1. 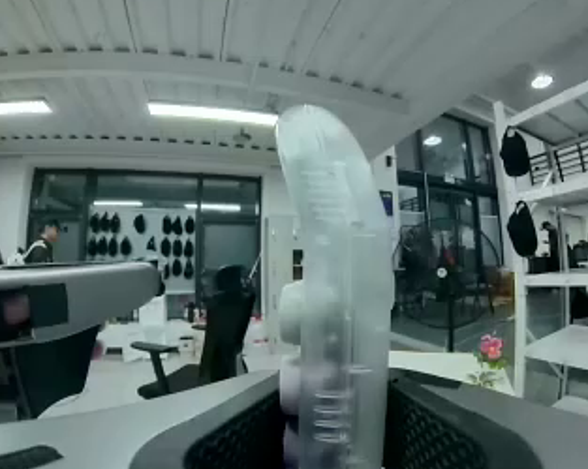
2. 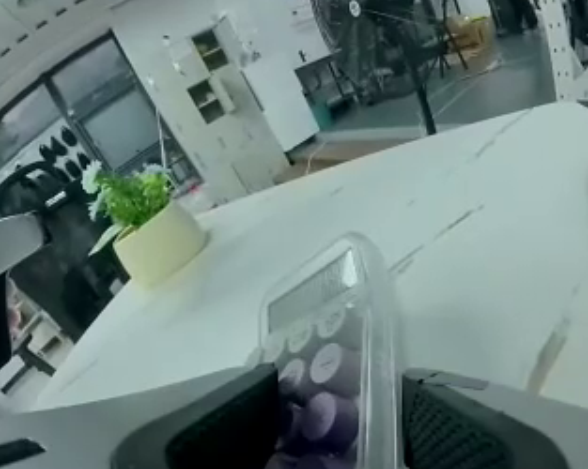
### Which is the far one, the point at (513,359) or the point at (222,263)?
It's the point at (222,263).

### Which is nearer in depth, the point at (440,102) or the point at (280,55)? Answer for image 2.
The point at (440,102) is in front.

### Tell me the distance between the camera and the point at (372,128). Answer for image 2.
About 228 cm.

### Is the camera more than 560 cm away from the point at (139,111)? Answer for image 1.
no

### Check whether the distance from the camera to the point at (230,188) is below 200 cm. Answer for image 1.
no

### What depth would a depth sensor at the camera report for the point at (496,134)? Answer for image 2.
Maybe 25 cm.

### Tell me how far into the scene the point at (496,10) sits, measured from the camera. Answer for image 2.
The camera is 365 cm from the point at (496,10).

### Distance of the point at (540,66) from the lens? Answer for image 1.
Approximately 404 cm.

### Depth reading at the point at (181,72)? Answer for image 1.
I'd estimate 212 cm.

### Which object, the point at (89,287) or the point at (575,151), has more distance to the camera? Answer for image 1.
The point at (575,151).

